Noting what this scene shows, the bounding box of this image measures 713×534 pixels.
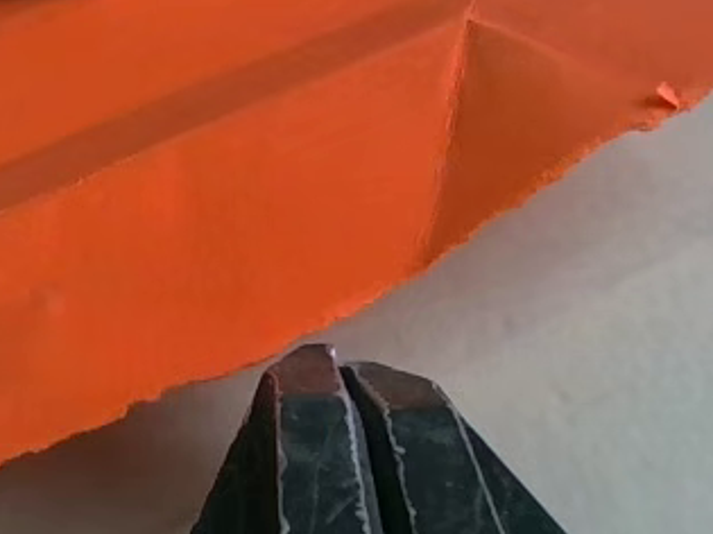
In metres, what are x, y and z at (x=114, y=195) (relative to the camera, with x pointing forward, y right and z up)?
(0.128, -0.036, 0.010)

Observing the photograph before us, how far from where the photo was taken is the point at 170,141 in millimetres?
135

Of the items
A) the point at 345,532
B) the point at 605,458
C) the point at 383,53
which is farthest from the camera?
the point at 383,53

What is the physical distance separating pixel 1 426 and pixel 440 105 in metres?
0.075

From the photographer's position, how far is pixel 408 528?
0.066 meters

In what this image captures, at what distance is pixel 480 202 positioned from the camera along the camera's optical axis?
4.72 inches

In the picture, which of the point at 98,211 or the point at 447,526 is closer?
the point at 447,526

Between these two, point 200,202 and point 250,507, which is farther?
point 200,202

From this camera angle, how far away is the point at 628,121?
121 millimetres

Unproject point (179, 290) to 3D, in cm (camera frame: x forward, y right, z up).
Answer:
(11.6, -2.3, -0.3)

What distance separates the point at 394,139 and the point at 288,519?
0.075m

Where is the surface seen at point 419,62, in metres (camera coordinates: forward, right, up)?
(0.138, 0.010, 0.032)

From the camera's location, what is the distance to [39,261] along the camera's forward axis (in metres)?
0.121

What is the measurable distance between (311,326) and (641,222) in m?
0.057

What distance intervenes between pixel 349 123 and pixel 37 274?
51mm

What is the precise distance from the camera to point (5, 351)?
4.35 inches

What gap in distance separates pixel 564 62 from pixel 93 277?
74 mm

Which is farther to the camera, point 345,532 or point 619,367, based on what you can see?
point 619,367

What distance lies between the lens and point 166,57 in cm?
15.8

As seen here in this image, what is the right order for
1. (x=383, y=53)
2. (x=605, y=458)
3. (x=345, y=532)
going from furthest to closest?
(x=383, y=53) → (x=605, y=458) → (x=345, y=532)

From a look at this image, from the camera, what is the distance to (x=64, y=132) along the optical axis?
14.6 cm

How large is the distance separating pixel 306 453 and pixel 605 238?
0.251ft

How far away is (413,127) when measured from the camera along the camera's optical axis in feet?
0.426
